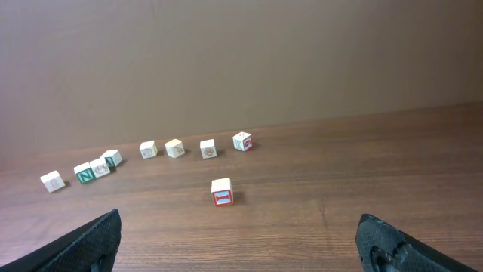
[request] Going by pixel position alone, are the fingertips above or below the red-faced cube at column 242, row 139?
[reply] Below.
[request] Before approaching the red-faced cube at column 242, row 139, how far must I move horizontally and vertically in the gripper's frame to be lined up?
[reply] Right by 0.005 meters, then down by 0.151 meters.
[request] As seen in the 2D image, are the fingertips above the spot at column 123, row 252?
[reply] Yes.
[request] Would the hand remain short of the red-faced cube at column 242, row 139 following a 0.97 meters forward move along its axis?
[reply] No.
